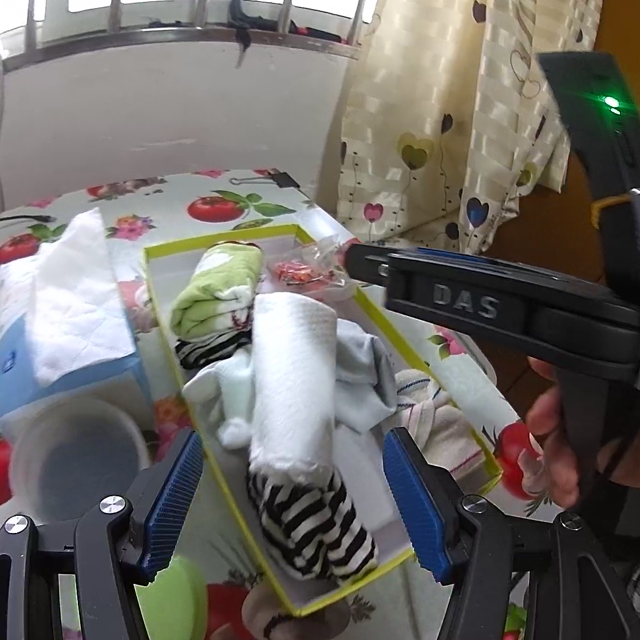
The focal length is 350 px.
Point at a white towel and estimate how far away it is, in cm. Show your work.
Pixel: (293, 327)
Endpoints: (255, 388), (333, 390)
Span in the image = sqrt((333 - 255)^2 + (390 - 388)^2) = 78 px
Actual span ≈ 3.8 cm
Distance = focal length * actual span / span in the image = 350 * 3.8 / 78 = 17.1 cm
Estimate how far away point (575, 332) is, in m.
0.065
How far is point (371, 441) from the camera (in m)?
0.219
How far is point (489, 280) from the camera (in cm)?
8.2
